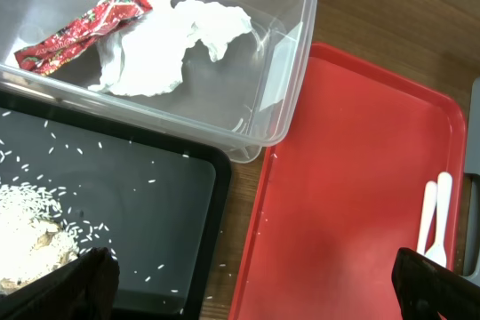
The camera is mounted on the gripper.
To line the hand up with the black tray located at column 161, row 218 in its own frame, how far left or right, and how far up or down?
left: 0.099 m, down: 0.115 m
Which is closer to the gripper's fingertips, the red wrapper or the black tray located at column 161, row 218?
the black tray
